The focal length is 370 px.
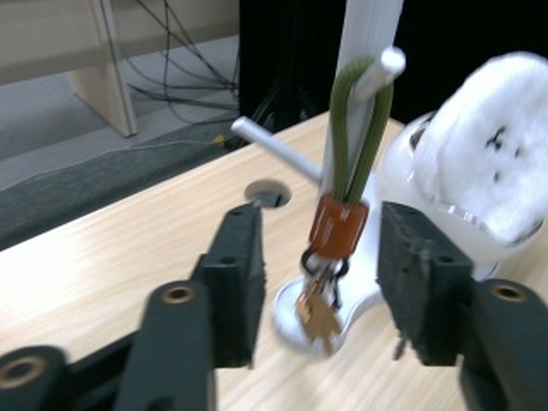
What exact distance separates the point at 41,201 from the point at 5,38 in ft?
1.690

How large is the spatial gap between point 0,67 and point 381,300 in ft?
4.496

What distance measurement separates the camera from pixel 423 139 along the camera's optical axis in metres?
0.247

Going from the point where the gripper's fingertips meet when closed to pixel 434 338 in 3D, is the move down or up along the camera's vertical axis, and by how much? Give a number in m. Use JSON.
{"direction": "down", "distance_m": 0.020}

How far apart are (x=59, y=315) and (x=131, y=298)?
0.049 meters

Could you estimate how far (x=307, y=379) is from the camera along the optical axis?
0.249m

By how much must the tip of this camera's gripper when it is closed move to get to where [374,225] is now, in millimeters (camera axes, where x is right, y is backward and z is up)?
(78, -228, -11)

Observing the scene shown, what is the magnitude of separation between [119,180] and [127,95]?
1.210 ft

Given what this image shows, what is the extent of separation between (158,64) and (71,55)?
2.952ft

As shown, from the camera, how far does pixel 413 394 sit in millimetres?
244

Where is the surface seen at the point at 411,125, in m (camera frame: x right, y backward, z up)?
(0.111, -0.292, 0.064)

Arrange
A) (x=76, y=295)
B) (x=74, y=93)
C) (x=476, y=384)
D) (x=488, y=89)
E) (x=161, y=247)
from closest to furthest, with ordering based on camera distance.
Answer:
(x=476, y=384)
(x=488, y=89)
(x=76, y=295)
(x=161, y=247)
(x=74, y=93)

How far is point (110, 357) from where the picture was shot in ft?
0.221

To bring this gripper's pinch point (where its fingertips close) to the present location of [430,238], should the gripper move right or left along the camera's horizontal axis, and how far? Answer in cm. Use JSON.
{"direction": "right", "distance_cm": 1.9}

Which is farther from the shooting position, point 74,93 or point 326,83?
point 74,93

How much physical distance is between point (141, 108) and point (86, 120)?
245 millimetres

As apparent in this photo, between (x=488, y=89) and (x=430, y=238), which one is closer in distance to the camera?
(x=430, y=238)

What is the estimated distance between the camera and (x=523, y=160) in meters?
0.272

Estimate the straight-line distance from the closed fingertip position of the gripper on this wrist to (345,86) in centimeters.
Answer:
5.3

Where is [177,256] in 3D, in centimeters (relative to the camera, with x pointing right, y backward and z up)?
(-8.2, -32.3, -4.3)

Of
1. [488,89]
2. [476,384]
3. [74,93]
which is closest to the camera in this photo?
[476,384]

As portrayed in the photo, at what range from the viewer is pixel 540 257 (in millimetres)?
341

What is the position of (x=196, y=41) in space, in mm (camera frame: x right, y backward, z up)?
(-325, -1574, 687)

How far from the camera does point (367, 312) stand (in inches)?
11.41

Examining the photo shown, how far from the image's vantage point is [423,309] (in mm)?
74

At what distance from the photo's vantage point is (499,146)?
26.3 cm

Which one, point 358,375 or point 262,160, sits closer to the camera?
point 358,375
